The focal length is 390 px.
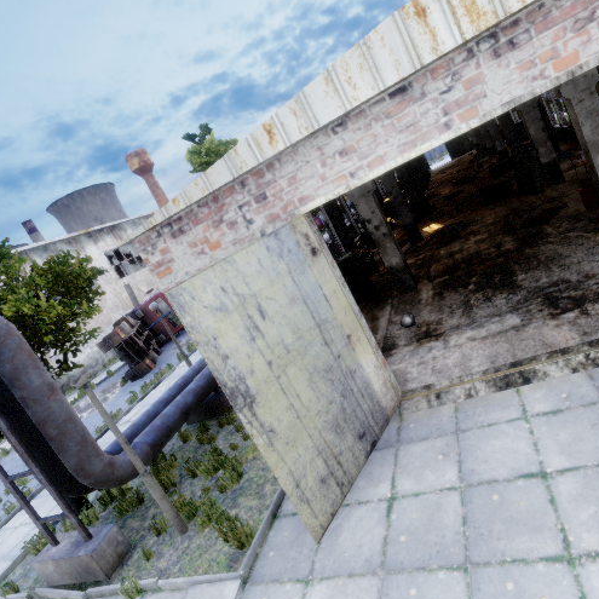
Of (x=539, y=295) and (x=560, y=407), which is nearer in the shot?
(x=560, y=407)

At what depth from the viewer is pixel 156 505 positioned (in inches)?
343

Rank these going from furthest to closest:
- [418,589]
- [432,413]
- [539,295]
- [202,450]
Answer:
[202,450] > [539,295] > [432,413] > [418,589]

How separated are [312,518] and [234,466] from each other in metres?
2.89

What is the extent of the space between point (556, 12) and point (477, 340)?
555 centimetres

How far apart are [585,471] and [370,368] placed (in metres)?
3.21

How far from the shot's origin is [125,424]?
592 inches

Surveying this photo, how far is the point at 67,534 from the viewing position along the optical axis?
27.0ft

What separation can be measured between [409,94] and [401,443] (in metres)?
5.38

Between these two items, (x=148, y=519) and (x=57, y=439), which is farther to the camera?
(x=148, y=519)

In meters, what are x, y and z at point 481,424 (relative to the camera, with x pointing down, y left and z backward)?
(1.86, -2.76, -5.86)

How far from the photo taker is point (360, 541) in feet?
17.2

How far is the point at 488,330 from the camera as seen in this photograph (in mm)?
7810

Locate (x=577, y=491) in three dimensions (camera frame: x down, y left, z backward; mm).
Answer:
(2094, -3067, -4260)

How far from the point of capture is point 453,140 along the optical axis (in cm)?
4633

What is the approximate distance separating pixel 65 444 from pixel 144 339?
1607cm

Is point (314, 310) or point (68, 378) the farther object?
point (68, 378)

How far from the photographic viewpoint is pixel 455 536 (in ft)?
15.1

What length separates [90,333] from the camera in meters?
9.93

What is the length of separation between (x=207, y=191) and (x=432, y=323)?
240 inches

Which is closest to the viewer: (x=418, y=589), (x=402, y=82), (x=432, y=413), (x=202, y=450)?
(x=418, y=589)

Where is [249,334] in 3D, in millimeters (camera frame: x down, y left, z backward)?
(437, 637, -5228)

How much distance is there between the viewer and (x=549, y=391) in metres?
5.69
